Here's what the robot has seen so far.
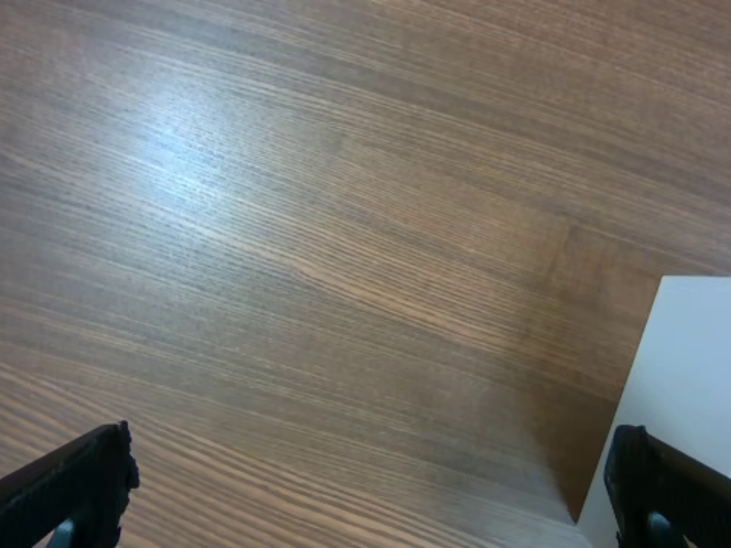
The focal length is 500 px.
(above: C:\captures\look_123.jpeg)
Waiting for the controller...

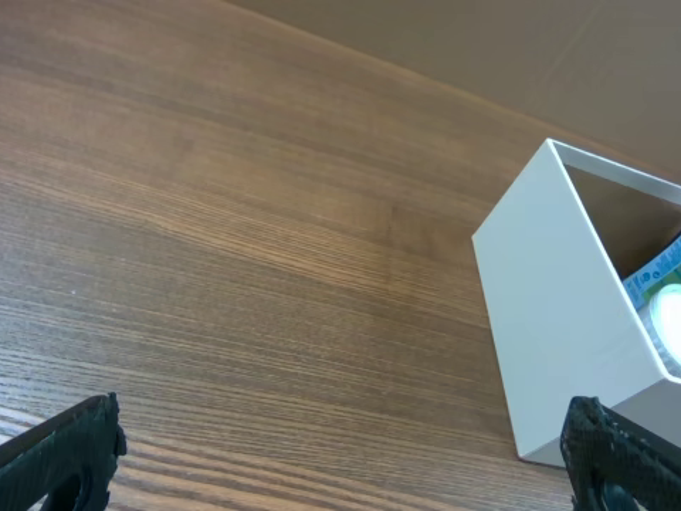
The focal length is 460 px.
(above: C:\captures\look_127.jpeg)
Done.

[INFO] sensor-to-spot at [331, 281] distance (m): 0.307
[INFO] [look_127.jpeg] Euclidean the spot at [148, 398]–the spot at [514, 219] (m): 0.263
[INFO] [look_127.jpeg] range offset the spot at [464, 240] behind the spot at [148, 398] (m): 0.165
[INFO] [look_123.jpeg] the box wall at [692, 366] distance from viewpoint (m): 0.279
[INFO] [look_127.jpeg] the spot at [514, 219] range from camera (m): 0.333
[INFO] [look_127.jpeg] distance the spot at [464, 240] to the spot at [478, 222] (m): 0.035
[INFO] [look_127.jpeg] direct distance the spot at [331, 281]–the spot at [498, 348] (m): 0.122
